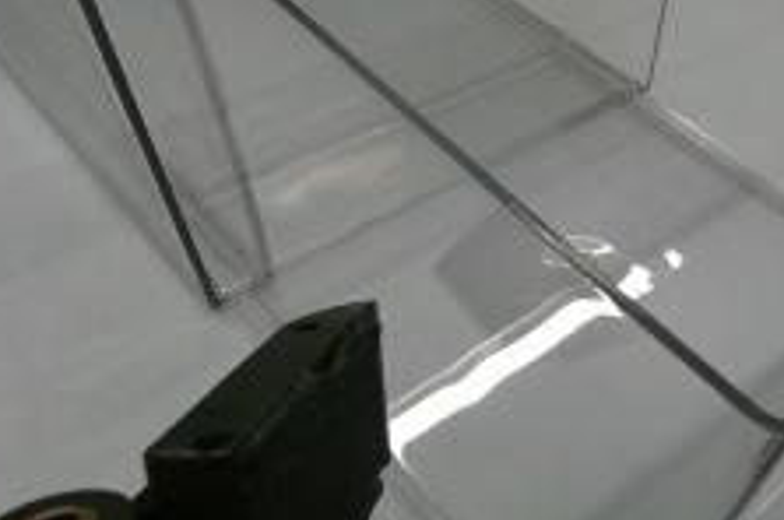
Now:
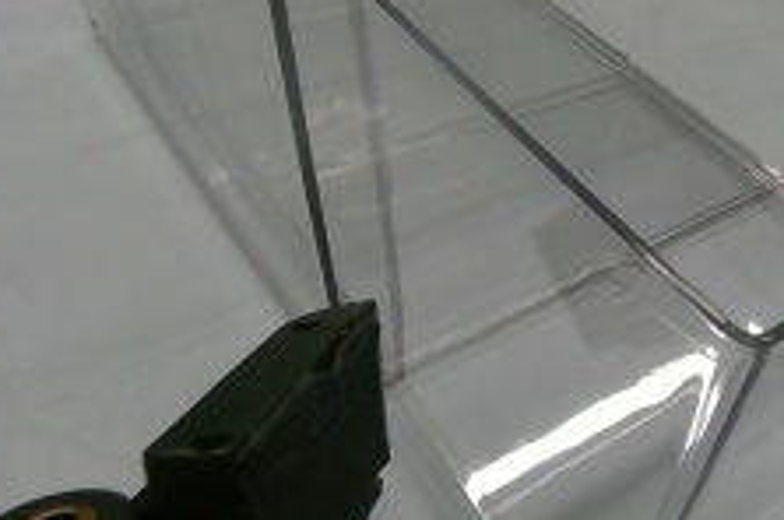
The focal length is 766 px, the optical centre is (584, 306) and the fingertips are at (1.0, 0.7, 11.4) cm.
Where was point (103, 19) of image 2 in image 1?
out of view
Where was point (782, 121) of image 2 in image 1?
[637, 35]
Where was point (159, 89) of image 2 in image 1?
[6, 36]
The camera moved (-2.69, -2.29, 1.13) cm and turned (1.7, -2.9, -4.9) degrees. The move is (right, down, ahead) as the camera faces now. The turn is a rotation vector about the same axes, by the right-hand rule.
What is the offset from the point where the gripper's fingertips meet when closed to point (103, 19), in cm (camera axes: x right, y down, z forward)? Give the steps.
In image 1: out of view, so can't triangulate
Depth ≈ 23.5 cm
Right of the camera ≈ -14.9 cm
Down from the camera ≈ -8.9 cm
Offset = (right, down, depth) − fingertips = (-14.9, -8.9, 23.5) − (1.0, 0.7, 11.4) = (-15.9, -9.6, 12.1) cm
Between the fingers? no
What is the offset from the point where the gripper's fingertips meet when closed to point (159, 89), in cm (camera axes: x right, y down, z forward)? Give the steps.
In image 1: (6, 36)
Lens distortion: small
Corrected for the turn = (6, 36) rotated by (-1.7, 2.9, 4.9) degrees = (93, 26)
Parallax in x = 93 − 159 = -66 px
Pixels from centre = 93 − 584 = -491 px
Depth = (focal length × move right − pixels from centre × move ahead) ÷ parallax = (766 × (-2.69) − (-491) × 1.13) ÷ (-66) = (-2060.54 − (-554.83)) ÷ (-66) = -1505.71 ÷ (-66) = 22.8 cm
Right of the camera = (x − centre x) × depth ÷ focal length = (159 − 584) × 22.8 ÷ 766 = -12.7 cm
Down from the camera = (y − centre y) × depth ÷ focal length = (89 − 306) × 22.8 ÷ 766 = -6.5 cm
Offset = (right, down, depth) − fingertips = (-12.7, -6.5, 22.8) − (1.0, 0.7, 11.4) = (-13.7, -7.2, 11.4) cm
Between the fingers? no
